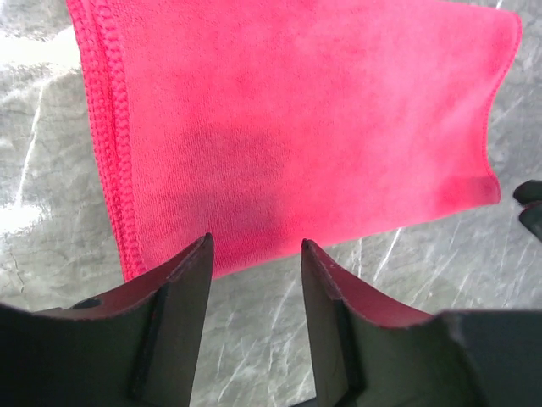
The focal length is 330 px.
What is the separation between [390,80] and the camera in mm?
219

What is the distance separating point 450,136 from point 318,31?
143 millimetres

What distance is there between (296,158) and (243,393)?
7.13 inches

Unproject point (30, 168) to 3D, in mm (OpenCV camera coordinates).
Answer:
(-114, -18, 157)

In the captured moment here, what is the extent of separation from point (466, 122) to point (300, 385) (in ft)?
0.84

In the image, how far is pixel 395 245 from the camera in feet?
0.93

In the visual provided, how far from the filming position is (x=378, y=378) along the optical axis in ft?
0.18

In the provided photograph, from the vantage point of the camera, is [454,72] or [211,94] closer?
[211,94]

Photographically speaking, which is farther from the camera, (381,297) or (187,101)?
(187,101)

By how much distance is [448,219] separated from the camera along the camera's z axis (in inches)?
12.04

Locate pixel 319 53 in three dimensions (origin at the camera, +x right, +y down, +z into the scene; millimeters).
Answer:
(29, -88, 192)

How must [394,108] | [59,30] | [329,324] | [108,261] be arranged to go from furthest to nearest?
[394,108], [108,261], [59,30], [329,324]

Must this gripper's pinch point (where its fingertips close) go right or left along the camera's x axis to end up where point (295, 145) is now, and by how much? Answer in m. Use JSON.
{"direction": "right", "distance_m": 0.022}

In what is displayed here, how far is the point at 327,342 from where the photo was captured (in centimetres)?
8.5

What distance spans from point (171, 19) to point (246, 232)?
118mm

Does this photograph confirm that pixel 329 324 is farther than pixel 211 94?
No

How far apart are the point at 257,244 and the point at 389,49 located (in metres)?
0.15

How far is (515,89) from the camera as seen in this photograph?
30.1cm

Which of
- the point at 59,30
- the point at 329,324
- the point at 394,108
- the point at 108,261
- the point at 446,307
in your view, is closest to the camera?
the point at 329,324

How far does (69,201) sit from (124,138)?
0.05 meters

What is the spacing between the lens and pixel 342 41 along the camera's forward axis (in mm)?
196

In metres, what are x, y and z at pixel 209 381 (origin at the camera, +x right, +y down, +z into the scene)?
(-0.043, 0.125, 0.234)

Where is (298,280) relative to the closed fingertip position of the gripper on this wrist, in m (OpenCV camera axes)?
(0.027, 0.038, 0.097)

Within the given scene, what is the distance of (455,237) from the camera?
31.8cm

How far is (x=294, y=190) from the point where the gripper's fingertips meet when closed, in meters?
0.07

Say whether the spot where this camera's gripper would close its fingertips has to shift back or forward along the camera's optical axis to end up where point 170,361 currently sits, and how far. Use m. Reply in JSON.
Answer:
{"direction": "back", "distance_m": 0.059}

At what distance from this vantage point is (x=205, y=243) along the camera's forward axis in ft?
0.45
